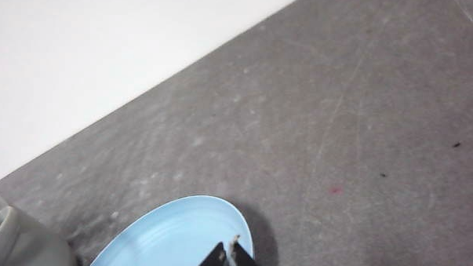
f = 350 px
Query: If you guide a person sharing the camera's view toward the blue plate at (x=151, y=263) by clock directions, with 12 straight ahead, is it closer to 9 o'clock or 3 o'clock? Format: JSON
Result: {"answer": "9 o'clock"}
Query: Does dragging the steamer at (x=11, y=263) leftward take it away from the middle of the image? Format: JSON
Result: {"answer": "yes"}
